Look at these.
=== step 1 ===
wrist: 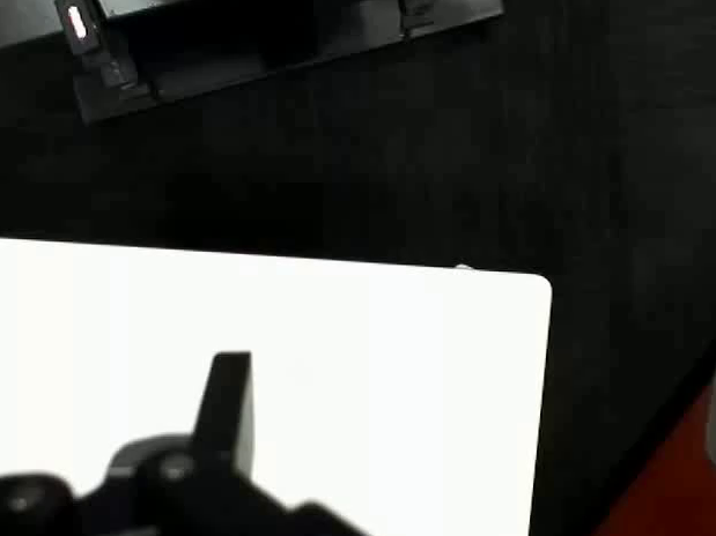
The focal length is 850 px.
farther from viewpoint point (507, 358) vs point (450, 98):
Point (450, 98).
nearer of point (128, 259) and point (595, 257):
Point (128, 259).
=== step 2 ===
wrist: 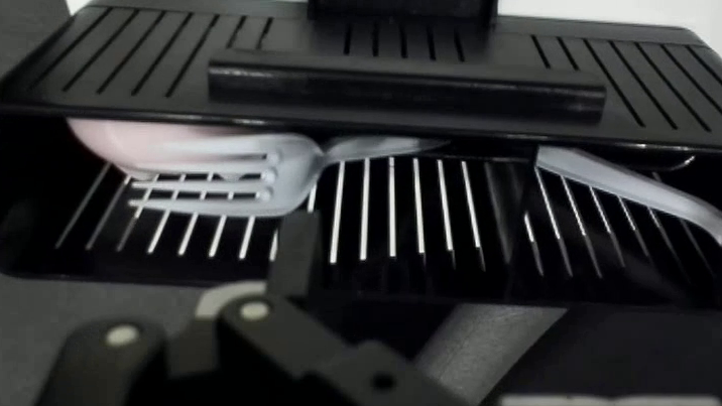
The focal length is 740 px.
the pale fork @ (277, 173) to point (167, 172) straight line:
3.7 cm.
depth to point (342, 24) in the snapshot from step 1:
124.1 cm.
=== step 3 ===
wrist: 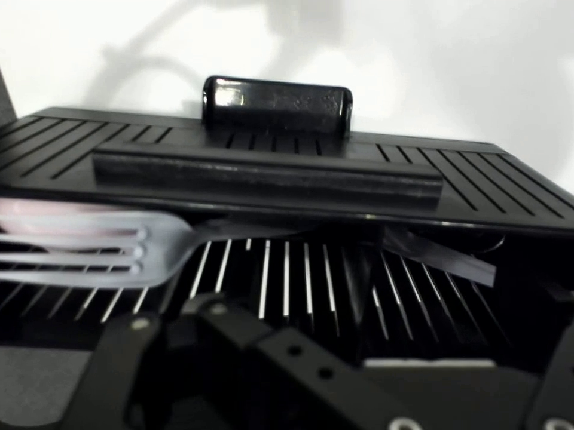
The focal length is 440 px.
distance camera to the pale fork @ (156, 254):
13.8 cm.
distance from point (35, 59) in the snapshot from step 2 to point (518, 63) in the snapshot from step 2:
15.8 cm.
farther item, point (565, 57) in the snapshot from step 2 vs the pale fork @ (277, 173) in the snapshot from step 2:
Point (565, 57) in the snapshot from step 2.
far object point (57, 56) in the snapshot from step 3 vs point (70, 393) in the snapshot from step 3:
Point (70, 393) in the snapshot from step 3.
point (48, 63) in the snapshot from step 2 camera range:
22.9 cm.
